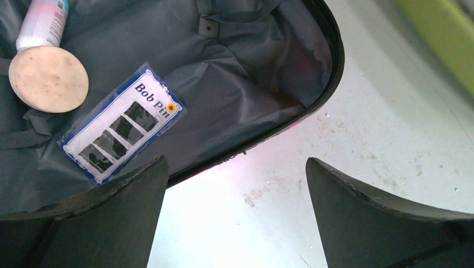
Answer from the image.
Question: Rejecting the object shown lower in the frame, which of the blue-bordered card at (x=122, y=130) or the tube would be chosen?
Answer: The tube.

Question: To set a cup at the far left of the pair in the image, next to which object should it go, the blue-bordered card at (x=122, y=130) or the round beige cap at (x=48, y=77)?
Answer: The round beige cap.

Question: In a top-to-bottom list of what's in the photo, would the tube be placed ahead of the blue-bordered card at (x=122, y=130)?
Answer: Yes.

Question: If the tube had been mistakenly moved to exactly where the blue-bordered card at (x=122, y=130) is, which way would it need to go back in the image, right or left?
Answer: Left.

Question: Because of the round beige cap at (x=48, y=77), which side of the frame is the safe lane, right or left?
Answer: Right.

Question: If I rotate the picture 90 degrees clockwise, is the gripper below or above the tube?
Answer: Below.

